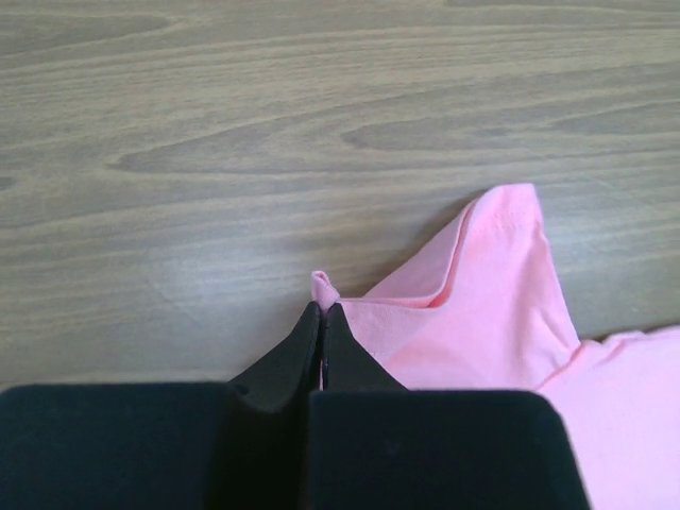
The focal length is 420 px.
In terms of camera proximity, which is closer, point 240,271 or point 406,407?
point 406,407

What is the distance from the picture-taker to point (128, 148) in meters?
0.215

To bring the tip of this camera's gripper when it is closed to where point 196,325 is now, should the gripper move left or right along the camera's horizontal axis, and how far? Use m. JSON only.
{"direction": "left", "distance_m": 0.070}

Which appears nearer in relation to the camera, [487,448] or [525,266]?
[487,448]

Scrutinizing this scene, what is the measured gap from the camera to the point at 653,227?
22.5cm

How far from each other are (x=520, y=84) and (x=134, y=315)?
0.782ft

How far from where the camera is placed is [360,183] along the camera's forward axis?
0.219 m

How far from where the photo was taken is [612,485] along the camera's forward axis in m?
0.222

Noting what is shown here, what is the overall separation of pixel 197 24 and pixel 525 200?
194 mm

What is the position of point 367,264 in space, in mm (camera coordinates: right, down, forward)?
(13, 2, 219)

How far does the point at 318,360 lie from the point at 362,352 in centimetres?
1.2

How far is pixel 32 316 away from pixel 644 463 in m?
0.335

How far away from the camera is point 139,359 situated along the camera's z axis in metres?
0.216

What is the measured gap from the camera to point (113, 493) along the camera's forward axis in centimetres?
2.9

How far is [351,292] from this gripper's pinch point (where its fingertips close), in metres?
0.071

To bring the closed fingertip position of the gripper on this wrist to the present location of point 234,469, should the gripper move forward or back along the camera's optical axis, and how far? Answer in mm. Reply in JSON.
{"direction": "back", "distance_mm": 108}

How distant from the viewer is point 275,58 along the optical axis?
21.7 cm

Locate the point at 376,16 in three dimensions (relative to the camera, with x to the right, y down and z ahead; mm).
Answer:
(18, -129, 219)

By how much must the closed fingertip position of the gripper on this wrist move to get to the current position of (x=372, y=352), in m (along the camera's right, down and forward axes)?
(0.021, 0.027, 0.059)

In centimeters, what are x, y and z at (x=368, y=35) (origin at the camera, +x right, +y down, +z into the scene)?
(1.3, -11.9, 21.9)

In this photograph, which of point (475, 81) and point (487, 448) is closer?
point (487, 448)

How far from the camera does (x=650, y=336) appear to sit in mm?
223

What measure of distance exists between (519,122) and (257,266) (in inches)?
6.26

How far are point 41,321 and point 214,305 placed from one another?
0.090 m

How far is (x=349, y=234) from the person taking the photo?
8.62 inches
